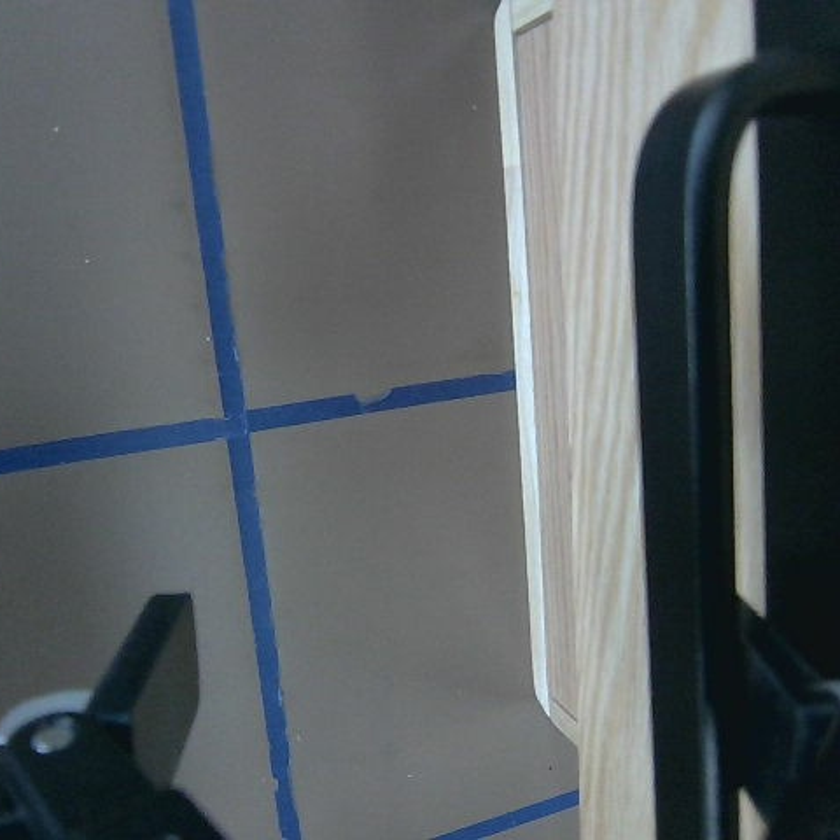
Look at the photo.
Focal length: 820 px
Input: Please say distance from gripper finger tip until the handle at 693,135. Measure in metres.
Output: 0.096m
